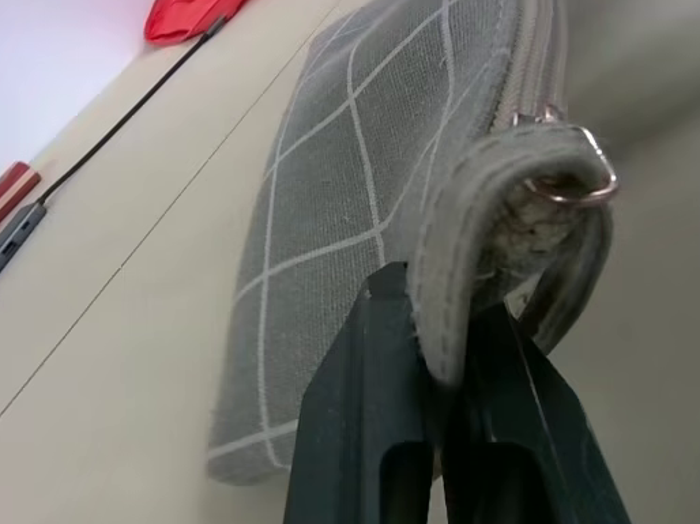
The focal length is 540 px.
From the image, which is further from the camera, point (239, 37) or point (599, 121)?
point (239, 37)

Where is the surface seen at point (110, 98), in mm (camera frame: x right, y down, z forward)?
(-269, -185, 612)

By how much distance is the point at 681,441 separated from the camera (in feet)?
0.285

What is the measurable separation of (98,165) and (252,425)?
37.9 centimetres

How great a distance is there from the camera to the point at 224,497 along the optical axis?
0.465ft

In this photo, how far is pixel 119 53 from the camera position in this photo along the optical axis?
669 mm

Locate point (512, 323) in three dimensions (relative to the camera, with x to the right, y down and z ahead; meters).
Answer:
(0.021, 0.008, 0.069)

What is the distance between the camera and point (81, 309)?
0.284 m

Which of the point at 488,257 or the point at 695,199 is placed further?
the point at 695,199

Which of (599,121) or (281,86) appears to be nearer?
(599,121)

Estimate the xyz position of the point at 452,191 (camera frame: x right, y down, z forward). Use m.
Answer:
(0.012, -0.008, 0.060)

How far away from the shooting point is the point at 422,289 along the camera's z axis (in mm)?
64

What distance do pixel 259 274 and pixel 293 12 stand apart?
1.011ft

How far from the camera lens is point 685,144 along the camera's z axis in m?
0.124

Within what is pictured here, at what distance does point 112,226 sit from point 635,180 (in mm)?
301

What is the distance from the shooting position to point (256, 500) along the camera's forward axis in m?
0.135

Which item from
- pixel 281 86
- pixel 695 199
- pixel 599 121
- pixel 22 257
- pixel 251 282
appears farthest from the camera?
pixel 22 257

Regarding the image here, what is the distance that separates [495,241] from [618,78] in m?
0.118

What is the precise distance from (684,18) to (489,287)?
0.140 m

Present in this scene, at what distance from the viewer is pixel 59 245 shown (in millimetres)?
377

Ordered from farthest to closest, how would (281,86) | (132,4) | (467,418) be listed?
(132,4)
(281,86)
(467,418)

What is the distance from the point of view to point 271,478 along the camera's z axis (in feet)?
0.446

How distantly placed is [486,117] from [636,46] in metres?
0.102
